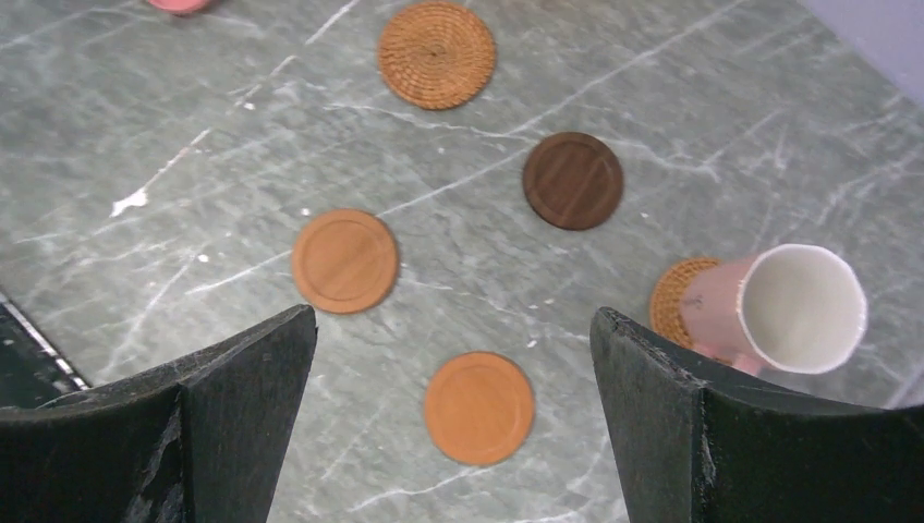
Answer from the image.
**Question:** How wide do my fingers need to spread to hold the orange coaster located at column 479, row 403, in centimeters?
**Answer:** 9.0 cm

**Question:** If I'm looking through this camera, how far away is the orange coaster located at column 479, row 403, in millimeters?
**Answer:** 391 mm

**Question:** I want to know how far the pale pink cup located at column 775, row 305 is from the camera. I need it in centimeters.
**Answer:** 36.5 cm

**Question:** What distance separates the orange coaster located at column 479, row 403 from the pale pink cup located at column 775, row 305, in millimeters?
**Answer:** 245 mm

